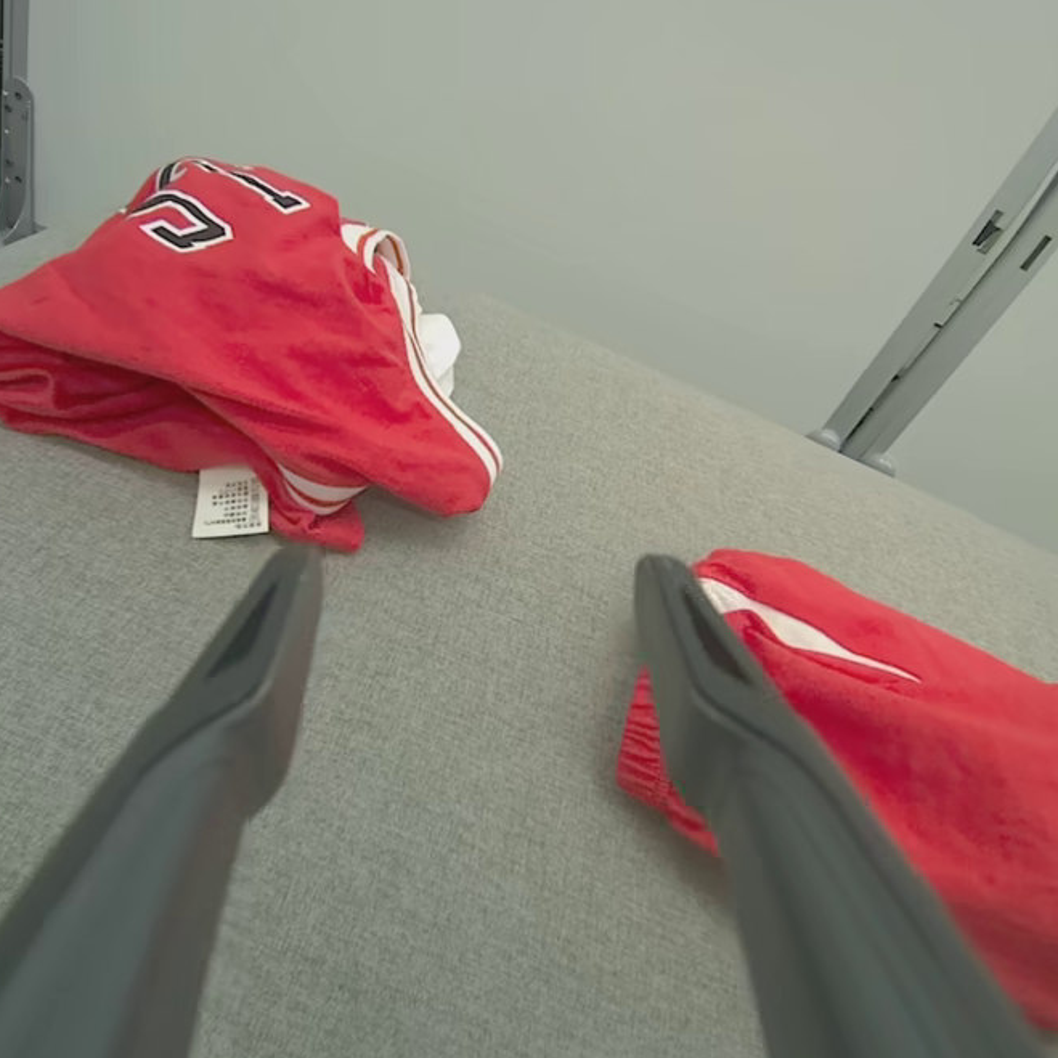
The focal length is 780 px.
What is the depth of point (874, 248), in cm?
76.6
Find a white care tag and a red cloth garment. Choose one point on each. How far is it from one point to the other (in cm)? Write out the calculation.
White care tag: pixel (230, 516), depth ≈ 27.2 cm
Red cloth garment: pixel (201, 347), depth ≈ 25.2 cm
Difference in the image plane ≈ 5.4 cm
Depth difference = 27.2 − 25.2 = 2.0 cm
Distance = √(difference in the image plane² + depth difference²) = √(5.4² + 2.0²) = 5.8 cm
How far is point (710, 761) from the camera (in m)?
0.08
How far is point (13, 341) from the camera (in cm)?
26.2
